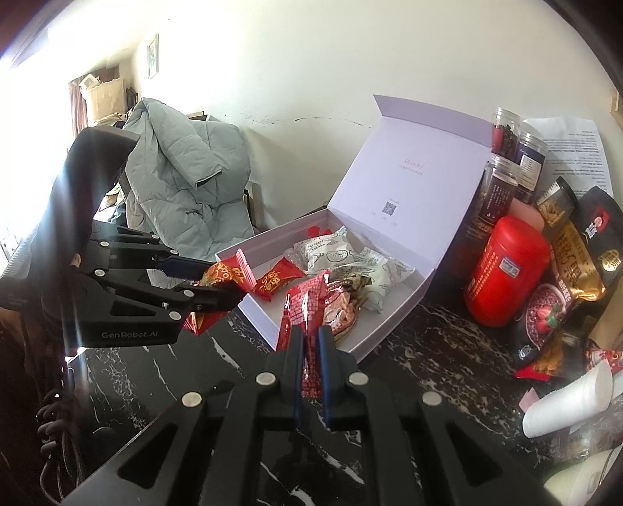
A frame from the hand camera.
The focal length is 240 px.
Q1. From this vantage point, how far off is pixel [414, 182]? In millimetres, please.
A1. 338 mm

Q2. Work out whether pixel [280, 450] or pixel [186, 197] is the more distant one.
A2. Pixel [186, 197]

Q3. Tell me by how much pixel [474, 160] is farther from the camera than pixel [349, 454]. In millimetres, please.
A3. 97 mm

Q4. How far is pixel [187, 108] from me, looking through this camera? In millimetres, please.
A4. 1020 mm

